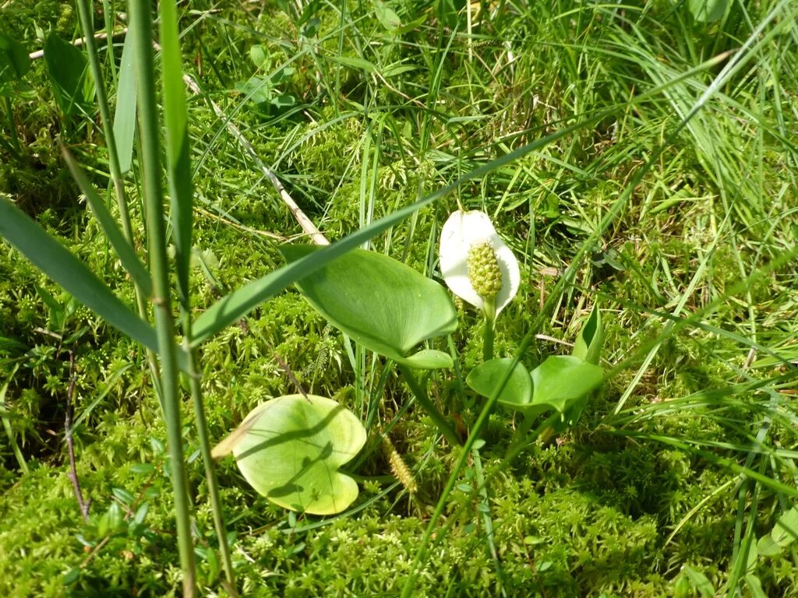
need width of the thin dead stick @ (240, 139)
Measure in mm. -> Somewhere near 7 mm.
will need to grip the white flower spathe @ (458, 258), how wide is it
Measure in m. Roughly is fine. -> Looks like 0.04 m.
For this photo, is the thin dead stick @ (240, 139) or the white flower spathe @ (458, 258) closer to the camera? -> the white flower spathe
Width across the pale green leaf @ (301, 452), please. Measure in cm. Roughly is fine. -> The pale green leaf @ (301, 452): about 7 cm.
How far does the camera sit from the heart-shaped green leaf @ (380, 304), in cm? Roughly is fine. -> Roughly 64 cm from the viewpoint.
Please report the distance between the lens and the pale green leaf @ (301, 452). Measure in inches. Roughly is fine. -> 25 in.
